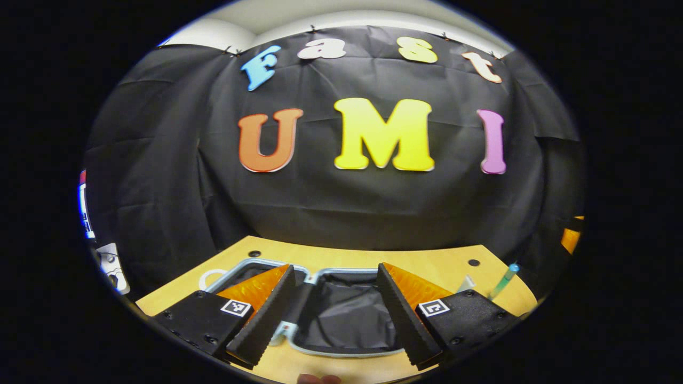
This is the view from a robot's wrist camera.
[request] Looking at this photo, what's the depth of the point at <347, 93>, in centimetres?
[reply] The point at <347, 93> is at a depth of 49.4 cm.
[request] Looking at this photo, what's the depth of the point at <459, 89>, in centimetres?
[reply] The point at <459, 89> is at a depth of 40.3 cm.
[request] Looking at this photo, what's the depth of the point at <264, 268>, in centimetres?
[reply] The point at <264, 268> is at a depth of 39.6 cm.
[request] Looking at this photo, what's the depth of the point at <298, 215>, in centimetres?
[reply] The point at <298, 215> is at a depth of 61.0 cm.
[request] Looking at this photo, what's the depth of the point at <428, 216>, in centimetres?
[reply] The point at <428, 216> is at a depth of 52.6 cm.
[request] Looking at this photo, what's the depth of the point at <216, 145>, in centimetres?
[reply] The point at <216, 145> is at a depth of 58.4 cm.
